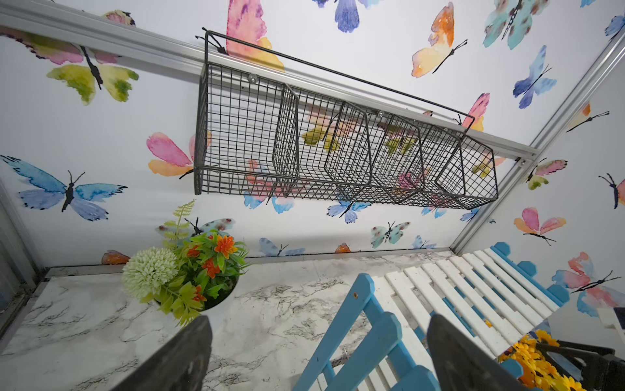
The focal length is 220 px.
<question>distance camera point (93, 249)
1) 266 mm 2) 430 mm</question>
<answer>2</answer>
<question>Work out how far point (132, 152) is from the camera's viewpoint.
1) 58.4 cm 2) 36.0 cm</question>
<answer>2</answer>
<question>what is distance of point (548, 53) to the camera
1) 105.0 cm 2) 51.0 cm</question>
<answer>2</answer>
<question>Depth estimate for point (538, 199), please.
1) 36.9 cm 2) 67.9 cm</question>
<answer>2</answer>
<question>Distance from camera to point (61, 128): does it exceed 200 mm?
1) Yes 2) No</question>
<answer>1</answer>
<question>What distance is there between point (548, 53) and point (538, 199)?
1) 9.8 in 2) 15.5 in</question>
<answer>2</answer>
